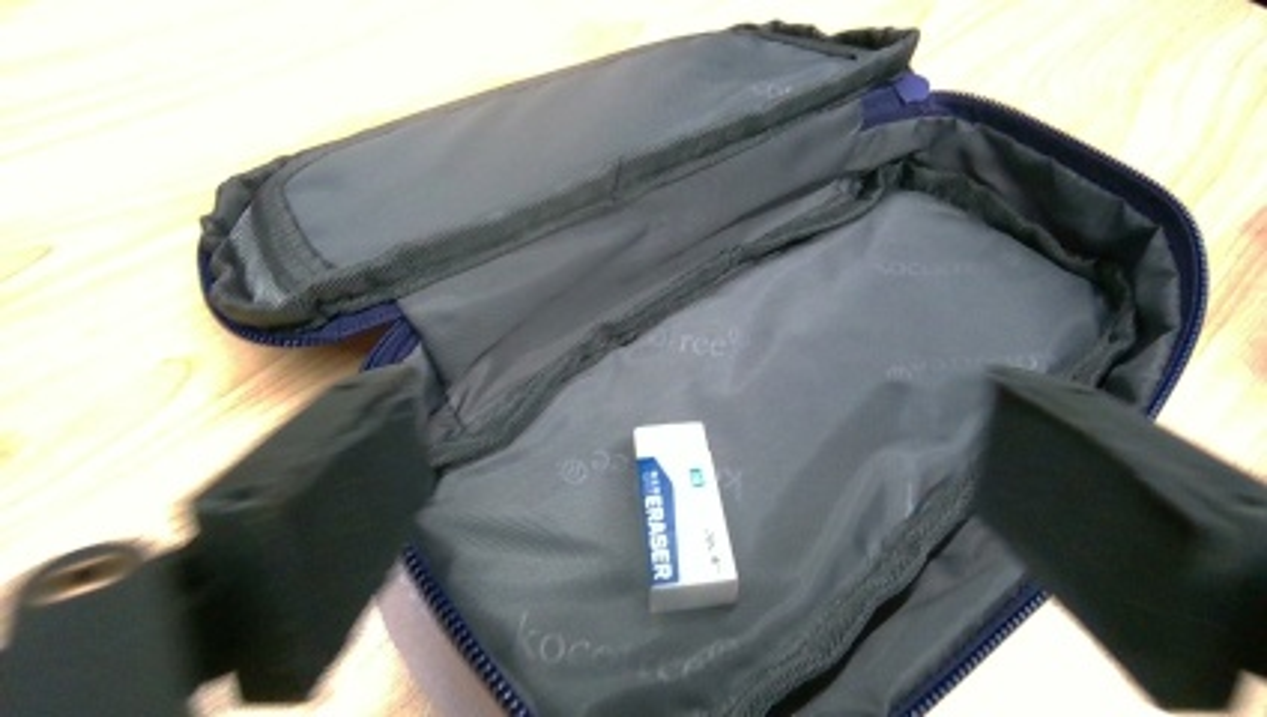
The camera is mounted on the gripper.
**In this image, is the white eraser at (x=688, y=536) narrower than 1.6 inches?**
Yep.

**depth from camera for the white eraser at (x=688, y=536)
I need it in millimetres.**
Maybe 141 millimetres.

